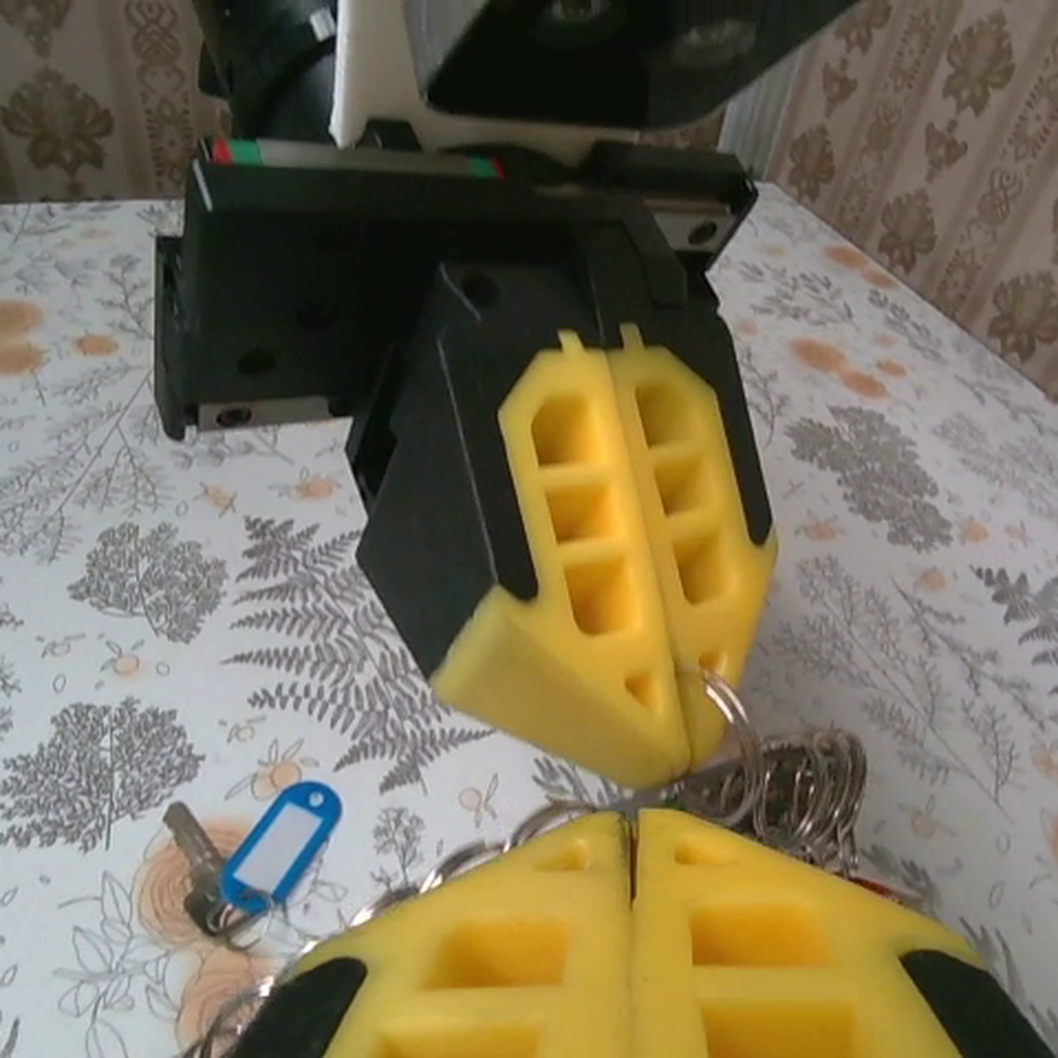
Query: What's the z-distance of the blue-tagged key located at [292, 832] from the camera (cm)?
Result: 29.2
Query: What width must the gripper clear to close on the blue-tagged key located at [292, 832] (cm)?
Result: 2.3
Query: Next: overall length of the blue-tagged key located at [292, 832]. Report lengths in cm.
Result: 4.7
